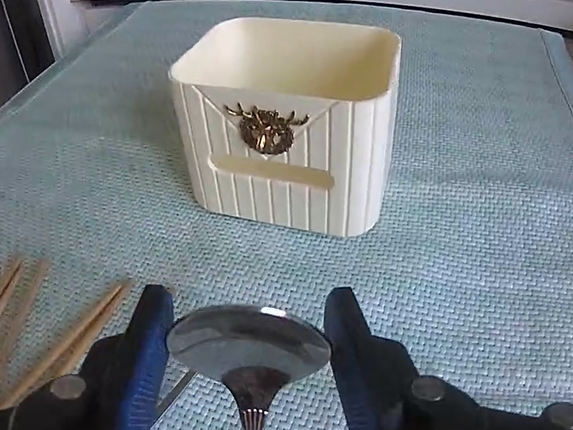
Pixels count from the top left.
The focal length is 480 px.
**Tell me if the cream plastic holder is wider than 0.3 m. (Y/N)**
N

**Estimate the true distance between the cream plastic holder at (x=285, y=109) and the metal spoon at (x=251, y=350). Give it in m.**
0.215 m

**Out of the cream plastic holder and the metal spoon at (x=251, y=350), which is closer in?**
The metal spoon

